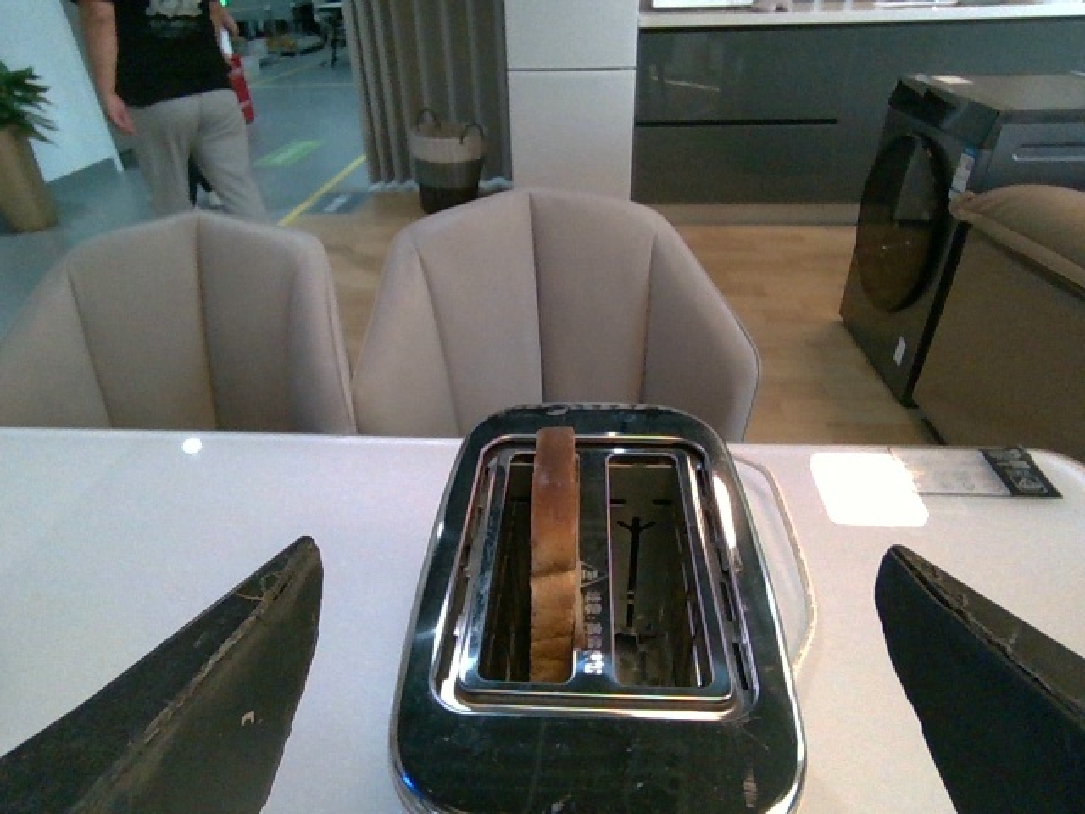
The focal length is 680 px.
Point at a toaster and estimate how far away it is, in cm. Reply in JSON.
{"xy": [672, 716], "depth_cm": 23.6}
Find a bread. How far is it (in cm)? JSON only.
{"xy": [555, 479], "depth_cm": 29.9}
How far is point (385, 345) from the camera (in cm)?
79.5
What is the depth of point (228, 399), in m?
0.875
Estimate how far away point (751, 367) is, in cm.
84.1
